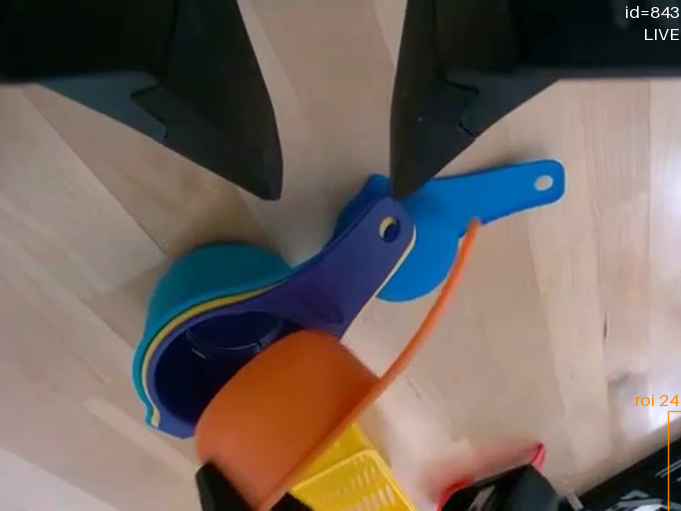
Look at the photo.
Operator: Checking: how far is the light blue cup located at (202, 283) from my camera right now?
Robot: About 202 mm from the camera.
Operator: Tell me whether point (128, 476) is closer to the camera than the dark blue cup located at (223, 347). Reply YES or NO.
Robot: NO.
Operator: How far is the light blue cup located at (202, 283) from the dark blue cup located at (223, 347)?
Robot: Just about 60 mm.
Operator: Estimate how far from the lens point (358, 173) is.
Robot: About 235 mm.
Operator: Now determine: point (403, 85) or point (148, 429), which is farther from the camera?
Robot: Looks like point (148, 429).
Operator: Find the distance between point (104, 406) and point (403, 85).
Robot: They're about 266 mm apart.
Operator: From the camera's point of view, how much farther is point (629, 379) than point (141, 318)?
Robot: 173 mm behind.
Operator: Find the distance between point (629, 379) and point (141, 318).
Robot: Estimated: 426 mm.
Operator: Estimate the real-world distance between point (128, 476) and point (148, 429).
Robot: That's roughly 45 mm.
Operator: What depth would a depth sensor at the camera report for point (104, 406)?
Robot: Its depth is about 272 mm.
